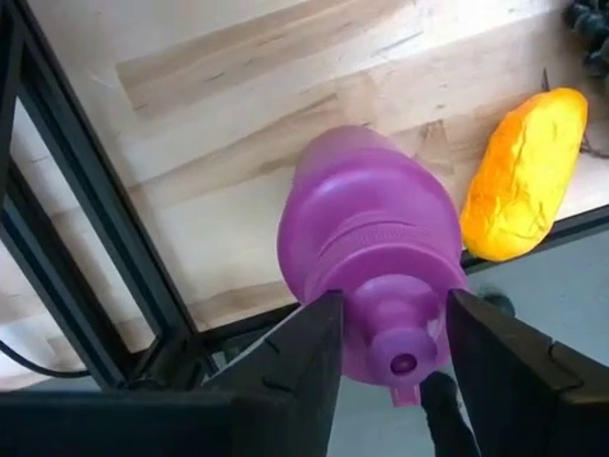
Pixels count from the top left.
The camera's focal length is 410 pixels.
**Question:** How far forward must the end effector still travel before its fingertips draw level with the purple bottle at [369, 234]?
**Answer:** 1.1cm

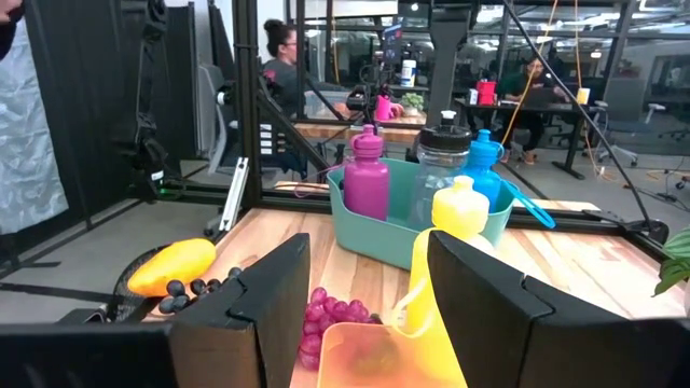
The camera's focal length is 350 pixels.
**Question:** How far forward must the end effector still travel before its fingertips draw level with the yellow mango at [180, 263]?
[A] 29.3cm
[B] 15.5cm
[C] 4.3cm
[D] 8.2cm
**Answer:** [A]

